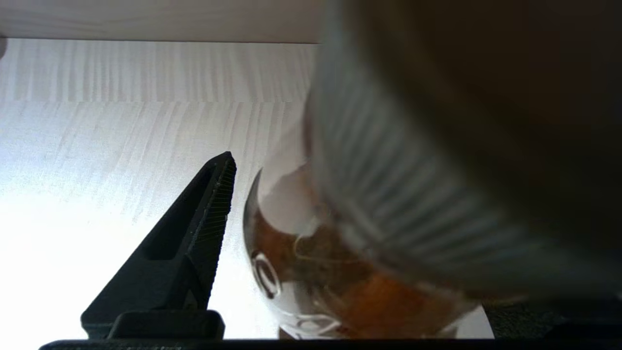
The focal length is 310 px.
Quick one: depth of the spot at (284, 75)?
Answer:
The spot at (284, 75) sits about 0.305 m away.
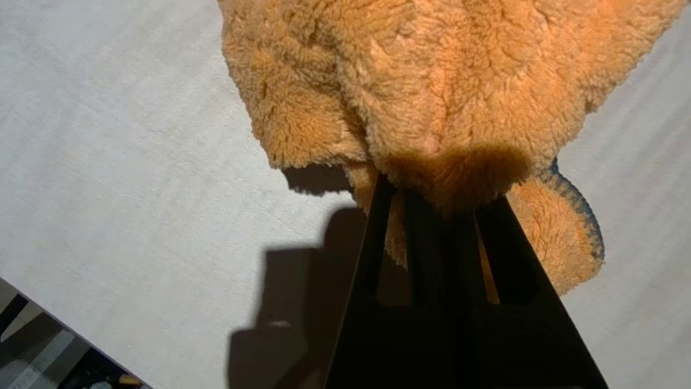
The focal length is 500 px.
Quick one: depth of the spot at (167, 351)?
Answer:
The spot at (167, 351) sits about 0.180 m away.
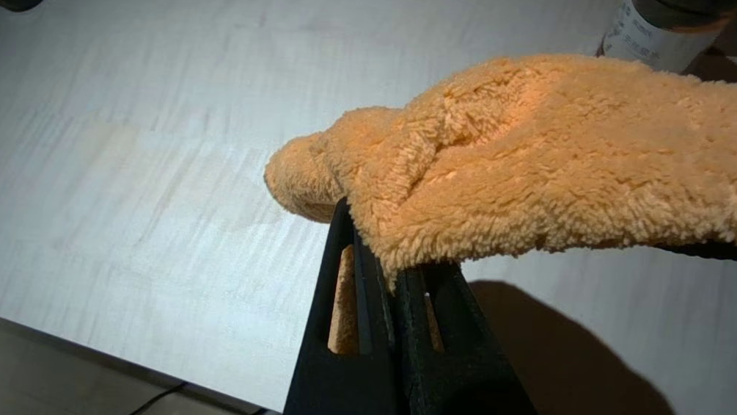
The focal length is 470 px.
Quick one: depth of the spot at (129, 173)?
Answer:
The spot at (129, 173) sits about 0.428 m away.
